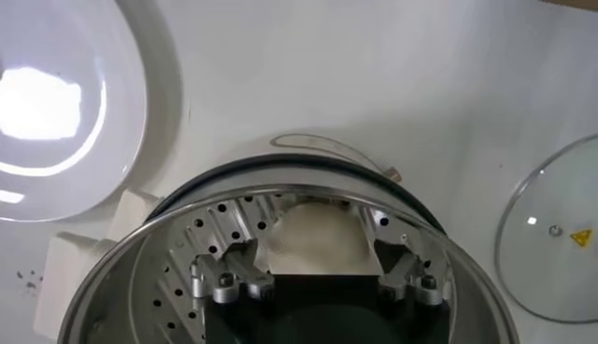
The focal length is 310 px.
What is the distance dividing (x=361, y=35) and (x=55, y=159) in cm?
38.6

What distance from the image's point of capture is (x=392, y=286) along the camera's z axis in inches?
5.73

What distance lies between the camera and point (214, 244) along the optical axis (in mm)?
261

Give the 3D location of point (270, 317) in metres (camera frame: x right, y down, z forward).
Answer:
(-0.014, 0.063, 0.133)

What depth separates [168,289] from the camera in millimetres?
265

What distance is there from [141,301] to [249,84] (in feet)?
0.798

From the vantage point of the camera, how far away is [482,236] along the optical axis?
420 millimetres

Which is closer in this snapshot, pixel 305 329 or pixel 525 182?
pixel 305 329

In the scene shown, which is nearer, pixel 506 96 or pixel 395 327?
pixel 395 327

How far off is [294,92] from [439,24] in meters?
0.178

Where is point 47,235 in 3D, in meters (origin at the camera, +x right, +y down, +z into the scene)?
(-0.334, 0.081, 0.396)

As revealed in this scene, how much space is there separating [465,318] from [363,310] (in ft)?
0.577

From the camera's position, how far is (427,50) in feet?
1.138

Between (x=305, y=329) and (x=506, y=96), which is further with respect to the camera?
(x=506, y=96)

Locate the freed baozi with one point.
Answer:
(314,240)

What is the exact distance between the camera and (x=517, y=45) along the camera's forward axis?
1.145ft

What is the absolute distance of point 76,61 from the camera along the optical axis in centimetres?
33.0

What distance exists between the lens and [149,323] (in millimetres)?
264
